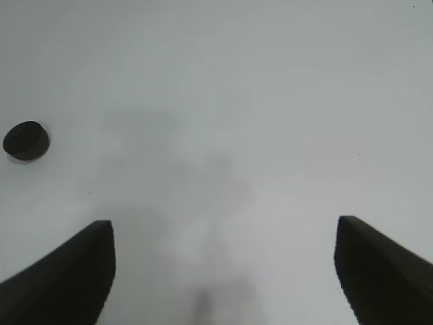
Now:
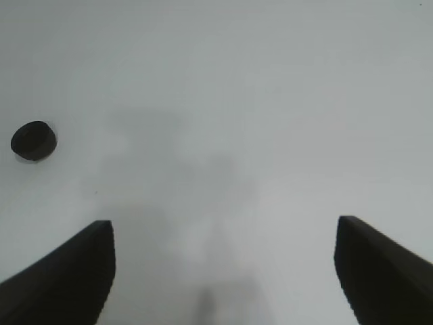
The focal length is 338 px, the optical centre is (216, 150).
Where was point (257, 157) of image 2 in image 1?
[252, 157]
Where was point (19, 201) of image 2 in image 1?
[12, 202]
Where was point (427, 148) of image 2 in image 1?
[421, 148]
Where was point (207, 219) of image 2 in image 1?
[202, 220]
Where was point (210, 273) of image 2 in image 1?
[206, 273]
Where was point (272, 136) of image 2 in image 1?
[267, 136]
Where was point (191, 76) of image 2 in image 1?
[186, 76]
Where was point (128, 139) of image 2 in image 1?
[123, 140]
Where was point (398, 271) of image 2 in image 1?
on the gripper
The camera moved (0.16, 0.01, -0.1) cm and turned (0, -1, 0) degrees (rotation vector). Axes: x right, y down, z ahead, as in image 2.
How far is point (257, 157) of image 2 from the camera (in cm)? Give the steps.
In image 1: (252, 157)
Lens distortion: small
With the camera's turn undone = (252, 157) rotated by (0, 1, 0) degrees = (258, 157)
Shift in x = 258 - 257 = 1 px, too small to triangulate
Depth by eye ≈ 38.5 cm
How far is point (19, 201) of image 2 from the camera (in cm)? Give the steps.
In image 1: (12, 202)
Lens distortion: small
With the camera's turn undone = (12, 202) rotated by (0, 1, 0) degrees = (20, 201)
Shift in x = 20 - 19 = 1 px, too small to triangulate
Depth by eye ≈ 37.7 cm
